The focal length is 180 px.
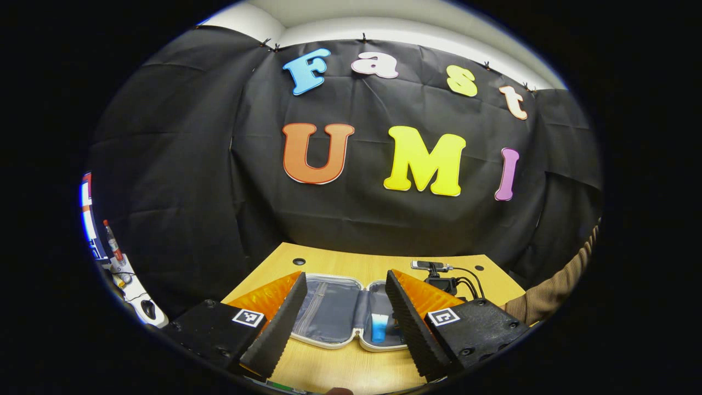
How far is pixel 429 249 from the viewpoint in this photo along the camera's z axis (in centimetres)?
69.3

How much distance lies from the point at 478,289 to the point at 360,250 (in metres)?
0.537

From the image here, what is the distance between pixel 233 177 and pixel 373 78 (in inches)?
31.31

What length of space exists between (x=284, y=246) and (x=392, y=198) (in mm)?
512

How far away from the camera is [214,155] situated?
1.805 feet

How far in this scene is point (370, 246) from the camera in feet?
2.335

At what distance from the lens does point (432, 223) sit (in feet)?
2.151

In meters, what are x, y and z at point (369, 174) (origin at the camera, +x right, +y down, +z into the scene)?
(0.073, -0.110, 0.654)

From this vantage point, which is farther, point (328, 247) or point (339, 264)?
point (328, 247)

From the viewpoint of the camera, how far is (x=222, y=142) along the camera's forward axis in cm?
57.3

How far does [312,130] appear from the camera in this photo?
0.650 meters

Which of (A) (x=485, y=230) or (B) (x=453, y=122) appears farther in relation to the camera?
(A) (x=485, y=230)

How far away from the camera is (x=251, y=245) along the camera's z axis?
2.396 feet

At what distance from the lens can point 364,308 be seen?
334 millimetres

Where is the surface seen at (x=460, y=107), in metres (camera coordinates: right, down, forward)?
(0.488, -0.464, 0.551)

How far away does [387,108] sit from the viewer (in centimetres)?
59.9

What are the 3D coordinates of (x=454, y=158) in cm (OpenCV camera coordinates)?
(42.2, -18.7, 59.4)

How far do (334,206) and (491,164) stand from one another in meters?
0.730

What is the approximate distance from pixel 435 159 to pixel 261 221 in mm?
805

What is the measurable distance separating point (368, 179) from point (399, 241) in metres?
0.318
